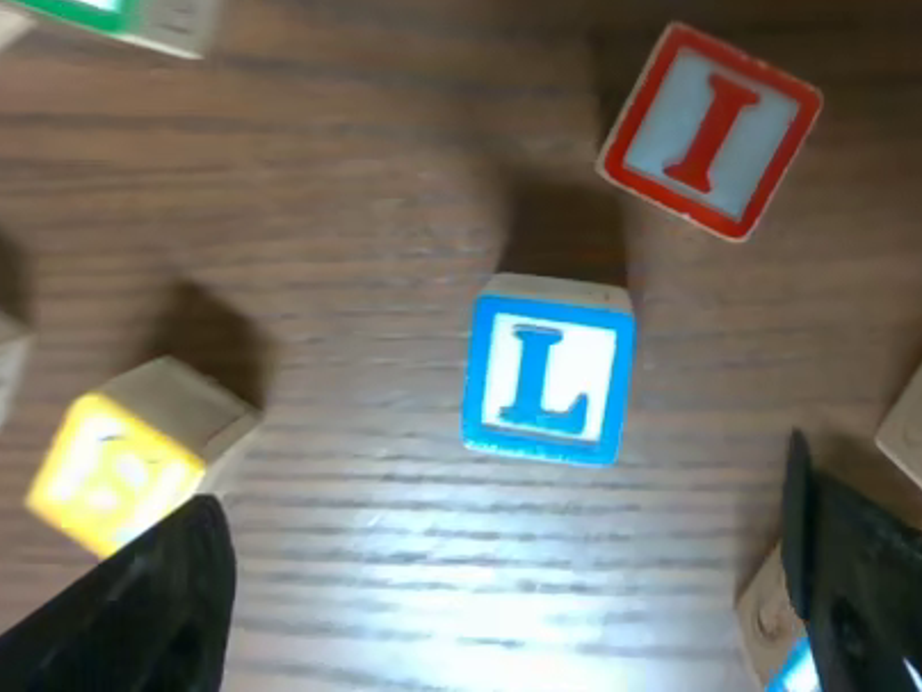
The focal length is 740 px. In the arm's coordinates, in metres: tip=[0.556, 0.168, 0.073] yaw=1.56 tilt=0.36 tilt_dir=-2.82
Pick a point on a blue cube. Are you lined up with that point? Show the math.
Blue cube: at (553, 341)
Where the gripper would land: (521, 440)
Error right in the image ≈ 0.006 m
Error up in the image ≈ 0.019 m
Image right, in the arm's axes = (cos(yaw), sin(yaw)) = (cos(1.56), sin(1.56)) = (0.011, 1.000)
Image up, in the arm's axes = (-sin(yaw), cos(yaw)) = (-1.000, 0.011)
Move = error right · image right + error up · image up = 0.006 · (0.011, 1.000) + 0.019 · (-1.000, 0.011) = (-0.019, 0.006) m
Target = tip + move = (0.556, 0.168) + (-0.019, 0.006) = (0.537, 0.174) m
Length of the move = √((-0.019)² + 0.006²) = 0.01992 m
Lined up (within 0.02 m)? 0.01992 < 0.02, so yes
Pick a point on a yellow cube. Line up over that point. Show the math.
Yellow cube: at (151, 439)
Where the gripper would land: (521, 440)
Error right in the image ≈ -0.075 m
Error up in the image ≈ -0.004 m
Image right, in the arm's axes = (cos(yaw), sin(yaw)) = (cos(1.56), sin(1.56)) = (0.011, 1.000)
Image up, in the arm's axes = (-sin(yaw), cos(yaw)) = (-1.000, 0.011)
Move = error right · image right + error up · image up = -0.075 · (0.011, 1.000) + (-0.004) · (-1.000, 0.011) = (0.003, -0.075) m
Target = tip + move = (0.556, 0.168) + (0.003, -0.075) = (0.559, 0.093) m
Length of the move = √(0.003² + (-0.075)²) = 0.075 m
Lined up to begin with (within 0.02 m)? 0.075 ≥ 0.02, so no
